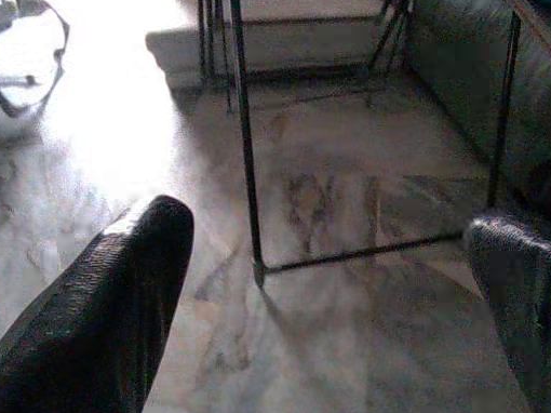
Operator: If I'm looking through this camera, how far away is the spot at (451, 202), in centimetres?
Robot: From where the picture was taken, the spot at (451, 202) is about 111.3 centimetres away.
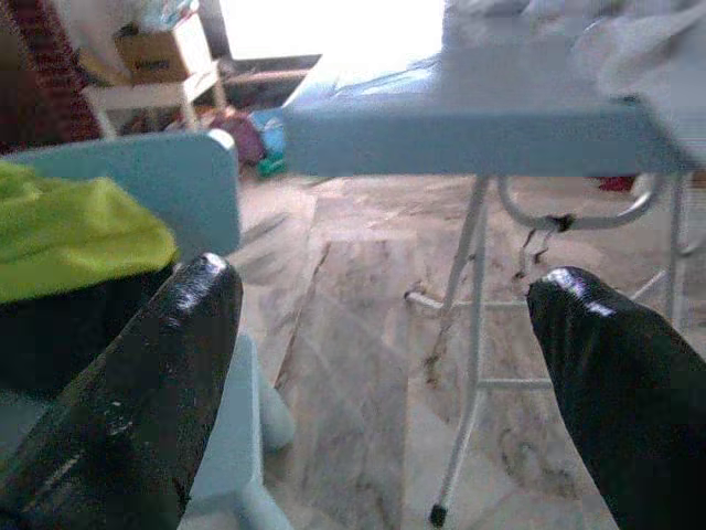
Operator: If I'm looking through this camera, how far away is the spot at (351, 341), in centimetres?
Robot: From where the picture was taken, the spot at (351, 341) is about 116.4 centimetres away.
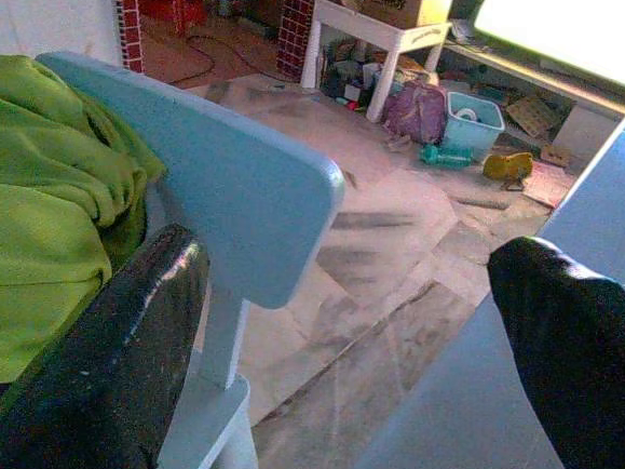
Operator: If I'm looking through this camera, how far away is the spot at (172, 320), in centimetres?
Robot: From where the picture was taken, the spot at (172, 320) is about 8.0 centimetres away.
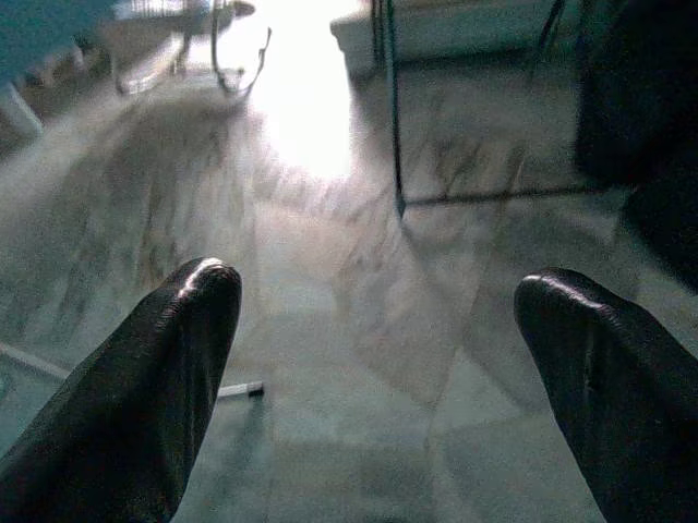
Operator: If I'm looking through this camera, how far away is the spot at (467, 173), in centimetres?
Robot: From where the picture was taken, the spot at (467, 173) is about 119.6 centimetres away.
